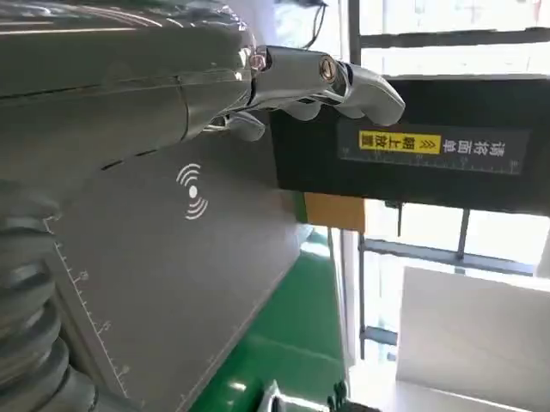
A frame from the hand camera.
Input: What's the z-distance of pixel column 300, row 146 from the camera, in cm?
Output: Roughly 47.7 centimeters
Input: Please report how much more distance separates the camera from pixel column 518, row 331 than from pixel column 459, row 154. Answer in cm.
Output: Roughly 243.7 centimeters
Input: How much distance separates the camera from pixel column 514, row 345, in cm?
Output: Roughly 288.8 centimeters
Input: Depth of pixel column 119, row 289 from the viewer, in cm?
Output: Roughly 30.6 centimeters
Input: Measure how far pixel column 518, row 331 and pixel column 76, row 285 are from each other. Answer in cm.
Output: Roughly 347.7 centimeters
